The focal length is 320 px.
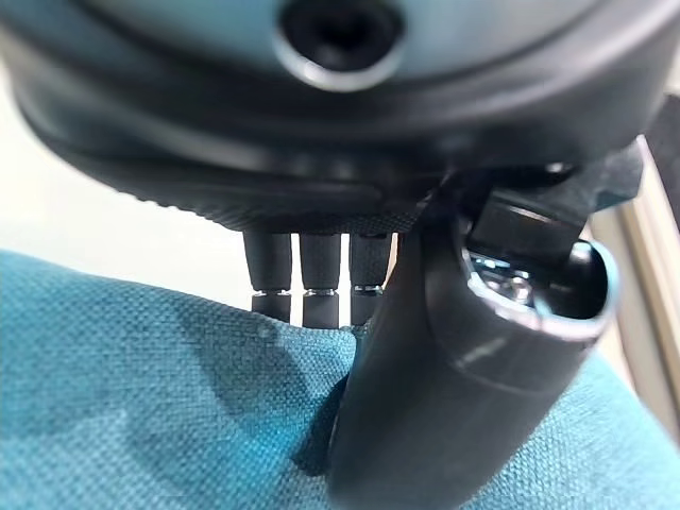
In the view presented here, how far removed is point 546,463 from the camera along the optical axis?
8.6 cm

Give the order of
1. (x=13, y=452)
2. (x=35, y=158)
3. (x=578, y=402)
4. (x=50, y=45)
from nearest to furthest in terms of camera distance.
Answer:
(x=50, y=45) < (x=13, y=452) < (x=578, y=402) < (x=35, y=158)

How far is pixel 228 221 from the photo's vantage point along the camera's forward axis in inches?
3.11

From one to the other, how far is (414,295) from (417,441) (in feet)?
0.11

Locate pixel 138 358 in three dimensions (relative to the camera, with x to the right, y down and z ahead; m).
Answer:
(-0.055, 0.023, 0.083)

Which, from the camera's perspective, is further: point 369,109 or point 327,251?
point 327,251

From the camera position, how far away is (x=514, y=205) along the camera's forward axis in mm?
61

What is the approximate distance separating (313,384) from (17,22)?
89mm

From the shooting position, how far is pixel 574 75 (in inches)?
1.83

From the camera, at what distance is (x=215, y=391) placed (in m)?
0.09

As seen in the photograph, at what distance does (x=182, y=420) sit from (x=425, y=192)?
0.08 metres

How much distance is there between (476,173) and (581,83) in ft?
0.07

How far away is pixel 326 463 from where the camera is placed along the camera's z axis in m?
0.09

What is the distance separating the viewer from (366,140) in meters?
0.05

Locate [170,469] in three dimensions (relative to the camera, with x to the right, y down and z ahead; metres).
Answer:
(-0.043, 0.047, 0.074)

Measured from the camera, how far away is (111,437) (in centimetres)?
7.2

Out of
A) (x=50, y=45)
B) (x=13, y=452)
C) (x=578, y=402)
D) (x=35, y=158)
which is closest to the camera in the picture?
(x=50, y=45)

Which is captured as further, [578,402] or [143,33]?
[578,402]

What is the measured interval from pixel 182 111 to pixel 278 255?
7.7 centimetres

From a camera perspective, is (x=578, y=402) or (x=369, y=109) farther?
(x=578, y=402)

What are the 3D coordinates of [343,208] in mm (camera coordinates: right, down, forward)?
(-2, -12, 67)

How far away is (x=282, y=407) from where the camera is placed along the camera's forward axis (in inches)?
3.46

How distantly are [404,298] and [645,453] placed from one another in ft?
0.32
